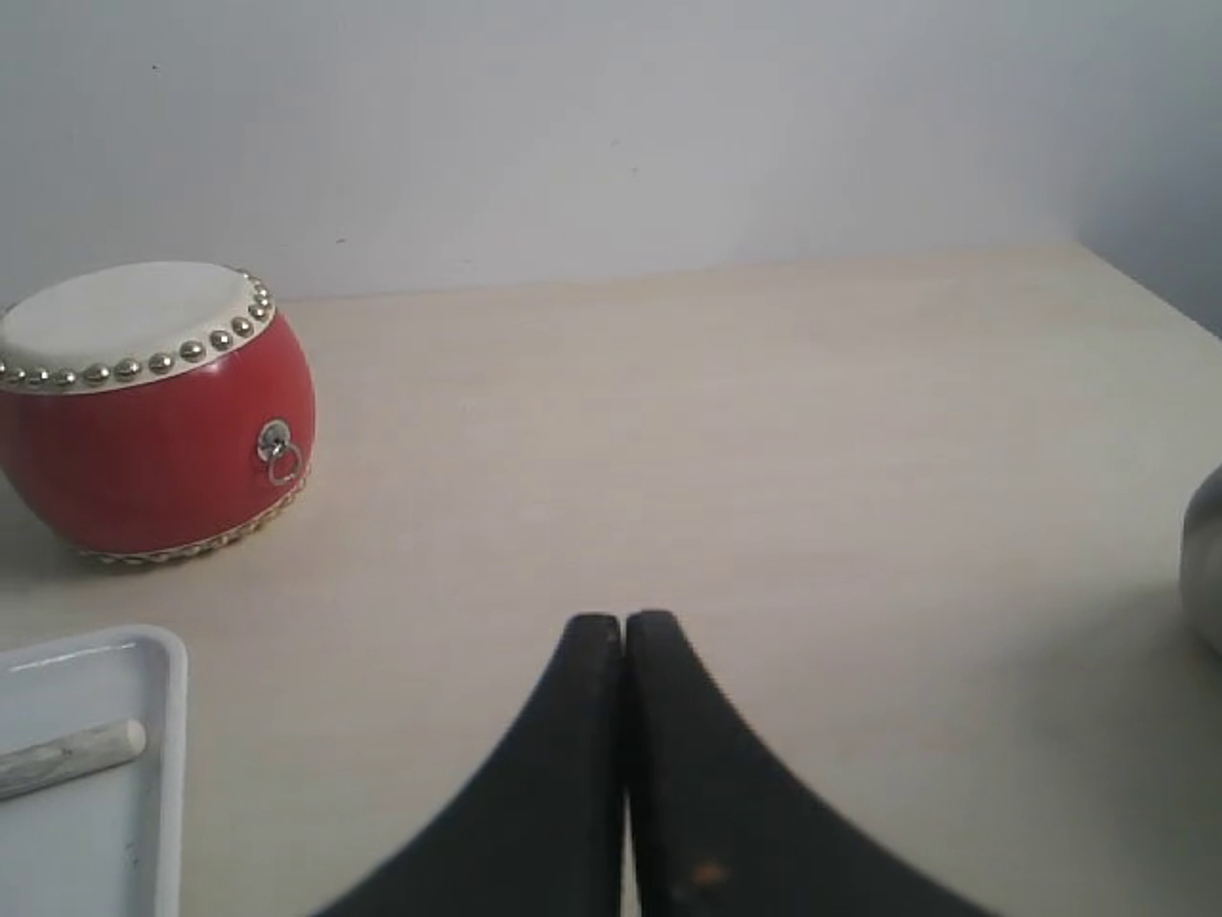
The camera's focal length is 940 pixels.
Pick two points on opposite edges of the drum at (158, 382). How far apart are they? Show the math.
Actual span ≈ 14.0 cm
Endpoints: (158, 262), (158, 562)
Span in pixels = 562 - 262 = 300 px
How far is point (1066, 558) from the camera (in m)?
0.410
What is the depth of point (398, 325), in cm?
61.2
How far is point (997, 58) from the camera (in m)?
0.612
